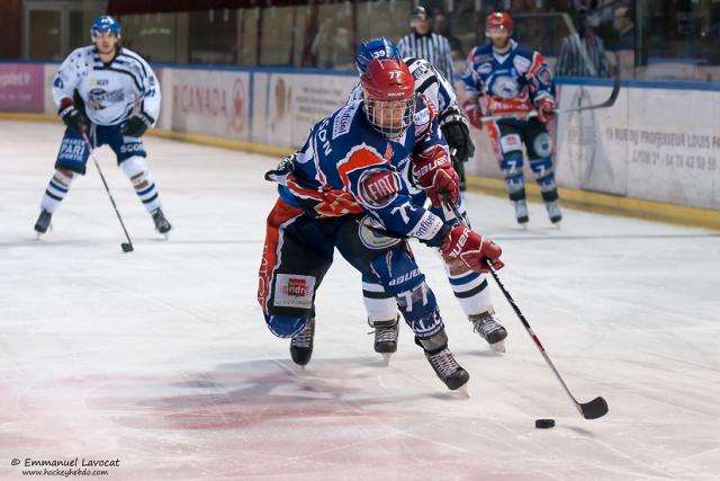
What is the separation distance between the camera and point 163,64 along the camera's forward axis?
117 feet

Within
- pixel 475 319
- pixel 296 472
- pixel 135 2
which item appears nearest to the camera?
pixel 296 472

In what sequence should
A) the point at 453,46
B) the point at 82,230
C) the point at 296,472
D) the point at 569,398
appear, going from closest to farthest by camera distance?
the point at 296,472 → the point at 569,398 → the point at 82,230 → the point at 453,46

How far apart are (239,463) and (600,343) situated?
3.70 meters

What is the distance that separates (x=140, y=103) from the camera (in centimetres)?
1677

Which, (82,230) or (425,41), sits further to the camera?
(425,41)

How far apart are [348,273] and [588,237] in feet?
10.9

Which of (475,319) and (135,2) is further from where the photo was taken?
(135,2)

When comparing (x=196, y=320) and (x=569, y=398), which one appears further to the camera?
(x=196, y=320)

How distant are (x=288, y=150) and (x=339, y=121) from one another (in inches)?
811

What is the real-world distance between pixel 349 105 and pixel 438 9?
18910 mm

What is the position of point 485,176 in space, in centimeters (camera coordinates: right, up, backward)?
(101, 51, -2372)

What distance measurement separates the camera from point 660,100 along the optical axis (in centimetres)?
1977

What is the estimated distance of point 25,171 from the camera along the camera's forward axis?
25.3 m

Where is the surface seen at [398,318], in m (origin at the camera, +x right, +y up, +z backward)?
(0.14, -0.27, -10.36)

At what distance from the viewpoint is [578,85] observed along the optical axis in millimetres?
21531

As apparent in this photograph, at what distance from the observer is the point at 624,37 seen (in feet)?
73.4

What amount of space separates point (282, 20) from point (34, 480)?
27.5 m

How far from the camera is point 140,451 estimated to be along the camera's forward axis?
7824 mm

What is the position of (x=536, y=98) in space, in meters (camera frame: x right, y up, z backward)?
(1.10, 0.89, -18.50)

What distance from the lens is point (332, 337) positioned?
11.2 meters

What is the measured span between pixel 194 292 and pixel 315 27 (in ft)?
64.1

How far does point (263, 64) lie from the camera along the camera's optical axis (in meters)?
34.7
